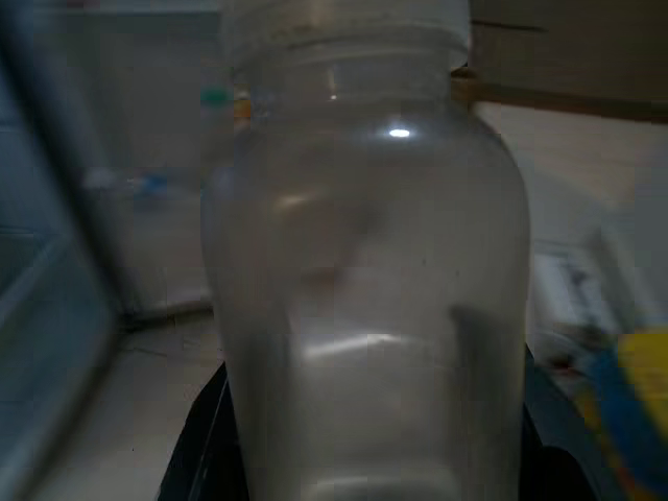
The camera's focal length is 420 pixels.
Find the difference in distance from the camera, pixel (x=636, y=271) versus pixel (x=534, y=413).
(a) 0.925 m
(b) 1.532 m
=> (a) 0.925 m
Distance of pixel (x=181, y=448) from the lens?
(a) 0.289 m
(b) 0.605 m
(c) 0.066 m
(d) 0.138 m
=> (c) 0.066 m
farther from camera: pixel (x=627, y=272) or pixel (x=127, y=409)?
(a) pixel (x=627, y=272)
(b) pixel (x=127, y=409)
=> (a) pixel (x=627, y=272)
How far off is pixel (x=148, y=363) from whoever took this picture?
(a) 0.181 m
(b) 0.901 m
(c) 0.309 m
(d) 0.528 m
=> (b) 0.901 m
From this vantage point, how far off is pixel (x=89, y=384)?
(a) 0.402 m
(b) 0.831 m
=> (b) 0.831 m
Using depth, how far is pixel (x=148, y=363) from pixel (x=127, y=409)?
(a) 0.069 m
(b) 0.098 m
=> (b) 0.098 m
Measure pixel (x=89, y=384) to pixel (x=534, y=413), straight line.
(a) 1.678 m
(b) 0.955 m
(c) 0.309 m
(d) 0.544 m
=> (b) 0.955 m
